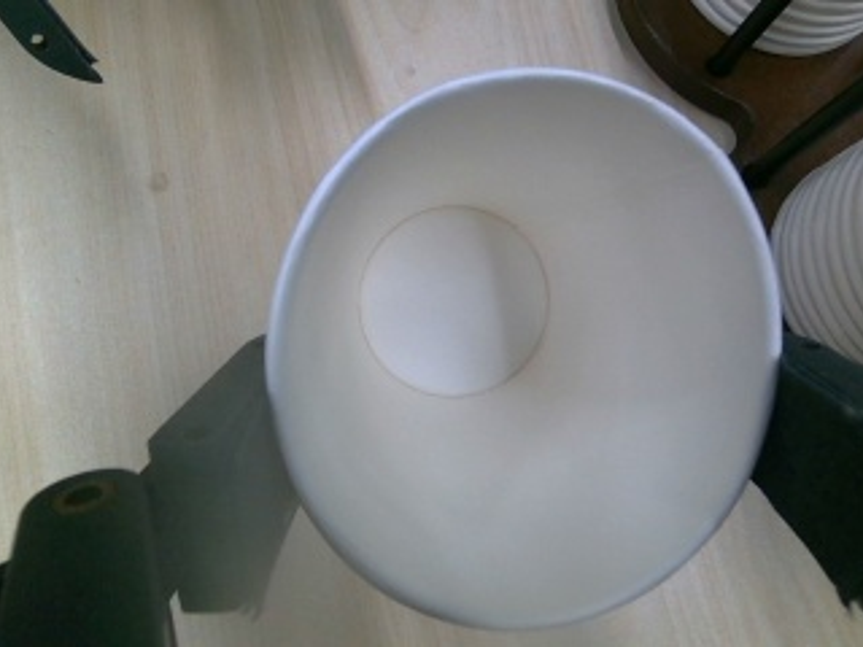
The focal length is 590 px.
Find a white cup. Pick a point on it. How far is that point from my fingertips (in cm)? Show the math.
Where the fingertips would meet: at (519, 356), depth ≈ 11.2 cm
White cup: at (524, 330), depth ≈ 15.5 cm
Forward = object depth − fingertip depth = 15.5 − 11.2 = 4.3 cm
Right of the fingertips ≈ 0.5 cm
Down from the fingertips ≈ -0.4 cm
Total distance = √(forward² + right² + down²) = √(4.3² + 0.5² + (-0.4)²) = 4.3 cm
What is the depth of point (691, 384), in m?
0.09
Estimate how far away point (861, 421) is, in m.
0.07
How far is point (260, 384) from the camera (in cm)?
7.4
